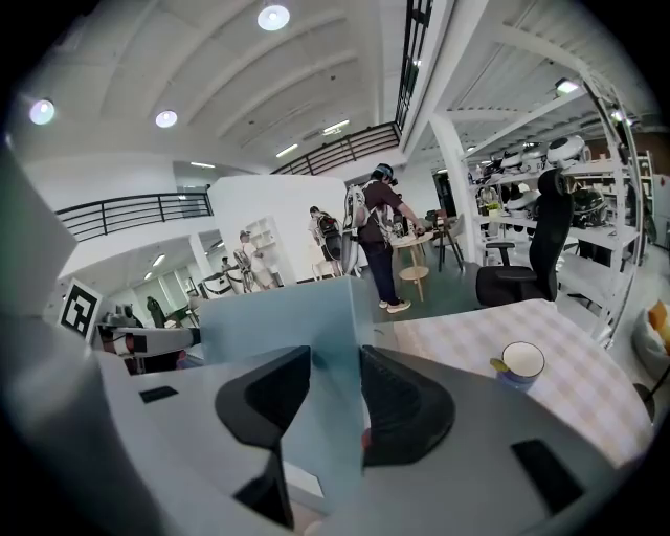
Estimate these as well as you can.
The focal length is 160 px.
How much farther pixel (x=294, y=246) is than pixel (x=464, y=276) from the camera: 1.9 meters.
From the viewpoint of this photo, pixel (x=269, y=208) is 3.5 meters away.
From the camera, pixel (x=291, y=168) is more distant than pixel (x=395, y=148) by 0.9 meters.
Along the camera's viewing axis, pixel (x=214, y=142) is 4.1 meters out.
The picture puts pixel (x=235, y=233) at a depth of 4.0 meters.
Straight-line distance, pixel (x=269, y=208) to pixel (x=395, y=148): 3.9 meters.
